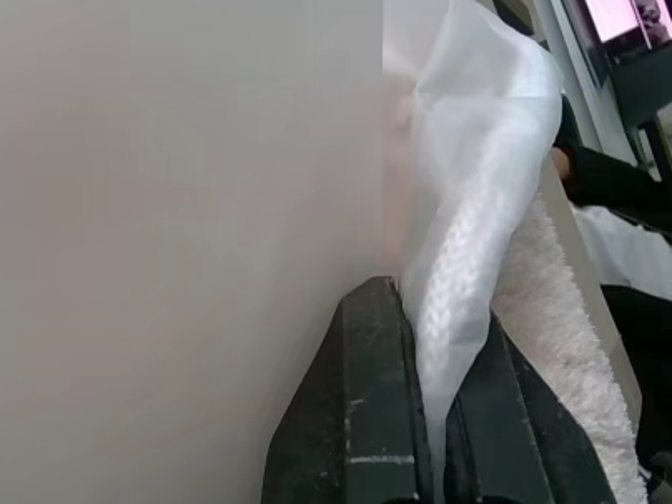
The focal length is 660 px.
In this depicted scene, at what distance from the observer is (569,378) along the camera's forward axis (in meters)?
0.104

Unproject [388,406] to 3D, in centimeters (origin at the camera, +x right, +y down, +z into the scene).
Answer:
(0.5, 1.5, 6.4)

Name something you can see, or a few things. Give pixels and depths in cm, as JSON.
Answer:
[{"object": "towel", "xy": [566, 336], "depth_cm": 10.4}]

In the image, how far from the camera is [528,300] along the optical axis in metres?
0.103

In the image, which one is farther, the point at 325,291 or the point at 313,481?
the point at 325,291

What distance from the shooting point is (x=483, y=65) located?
10.3cm

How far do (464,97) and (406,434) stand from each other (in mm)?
56

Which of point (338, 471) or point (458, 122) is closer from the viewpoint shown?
point (338, 471)

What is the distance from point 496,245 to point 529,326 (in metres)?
0.032

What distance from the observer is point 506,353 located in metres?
0.069

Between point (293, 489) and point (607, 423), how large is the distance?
64 mm

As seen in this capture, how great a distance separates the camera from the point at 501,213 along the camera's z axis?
0.078m

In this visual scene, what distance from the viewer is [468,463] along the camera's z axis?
0.202 feet

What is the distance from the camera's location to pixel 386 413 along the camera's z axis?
63 mm

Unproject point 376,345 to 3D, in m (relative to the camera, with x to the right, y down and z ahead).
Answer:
(0.004, 0.010, 0.070)

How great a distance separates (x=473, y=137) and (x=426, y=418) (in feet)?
0.137

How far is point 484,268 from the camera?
72mm

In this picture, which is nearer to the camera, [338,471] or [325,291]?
[338,471]
